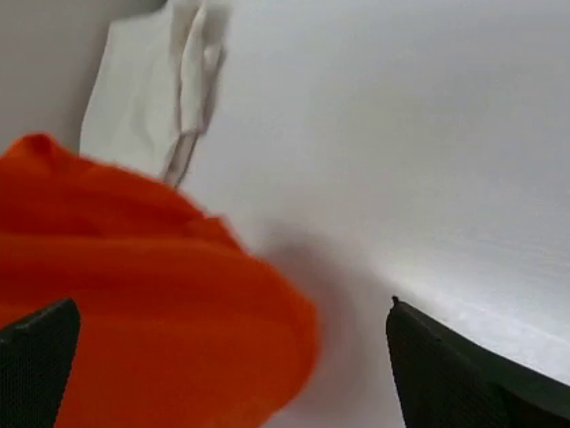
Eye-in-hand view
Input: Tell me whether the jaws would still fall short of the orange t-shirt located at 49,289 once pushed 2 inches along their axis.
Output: Yes.
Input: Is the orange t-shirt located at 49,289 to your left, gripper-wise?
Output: Yes.
